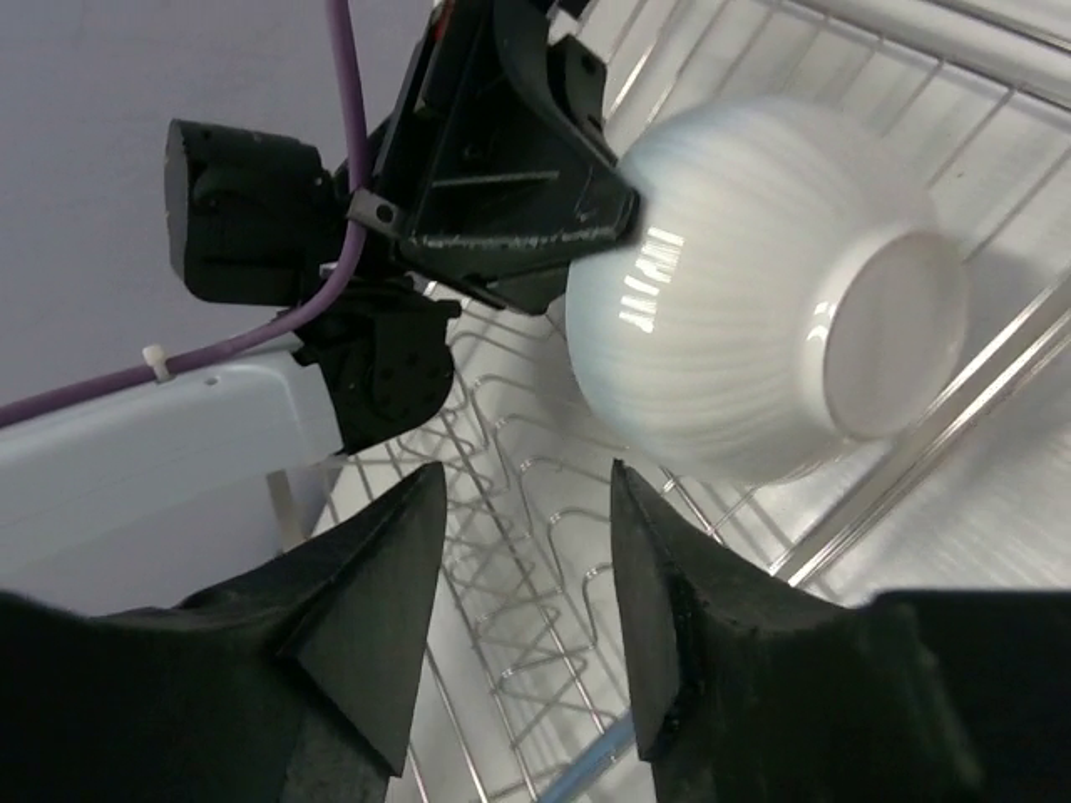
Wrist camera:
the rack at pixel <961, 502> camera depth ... 23 cm
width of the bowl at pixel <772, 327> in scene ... 10 cm
